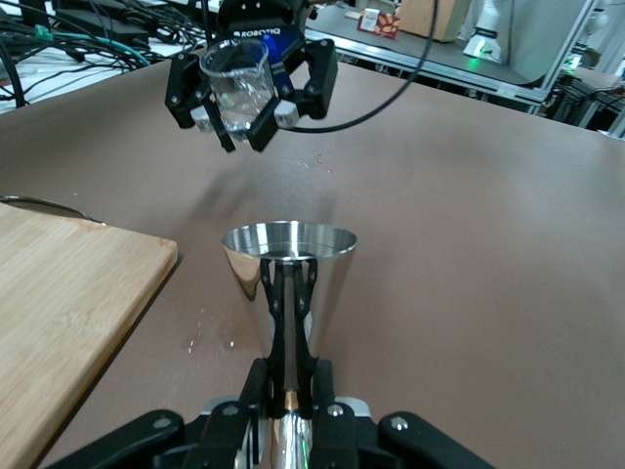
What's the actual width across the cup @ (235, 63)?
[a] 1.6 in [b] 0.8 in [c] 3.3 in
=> a
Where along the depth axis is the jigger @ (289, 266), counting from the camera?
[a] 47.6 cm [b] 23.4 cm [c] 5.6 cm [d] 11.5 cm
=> d
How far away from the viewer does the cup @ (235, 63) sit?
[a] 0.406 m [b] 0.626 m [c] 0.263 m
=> c
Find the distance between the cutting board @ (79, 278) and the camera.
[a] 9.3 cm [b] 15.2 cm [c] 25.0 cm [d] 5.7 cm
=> c
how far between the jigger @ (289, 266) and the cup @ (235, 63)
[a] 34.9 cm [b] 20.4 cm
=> b
